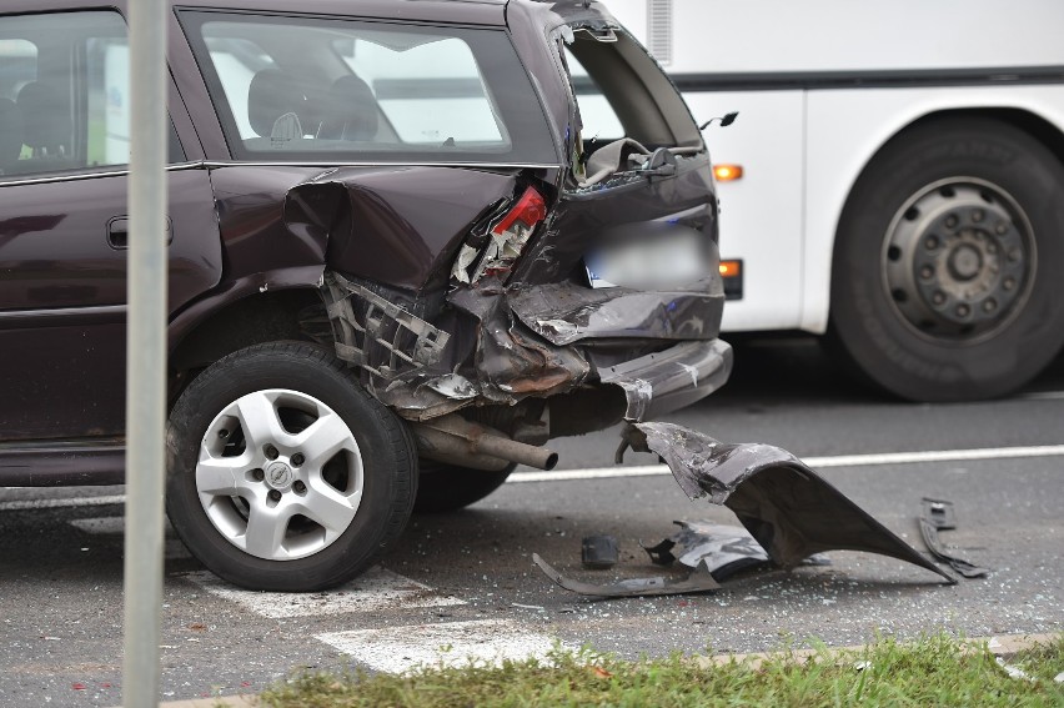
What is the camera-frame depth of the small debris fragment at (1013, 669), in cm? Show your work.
Opposite edges: (995, 658), (1031, 679)
Actual span across the view ≈ 10.6 cm
Span in pixels = √((1031 - 995)² + (679 - 658)²) = 42 px
Focal length ≈ 3180 px
Distance = focal length × actual span / span in pixels = 3180 × 10.6 / 42 = 802.6 cm
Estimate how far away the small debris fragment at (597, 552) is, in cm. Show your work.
Opposite edges: (580, 552), (619, 552)
Actual span across the view ≈ 13.0 cm
Span in pixels = 619 - 580 = 39 px
Distance = focal length × actual span / span in pixels = 3180 × 13.0 / 39 = 1060.0 cm
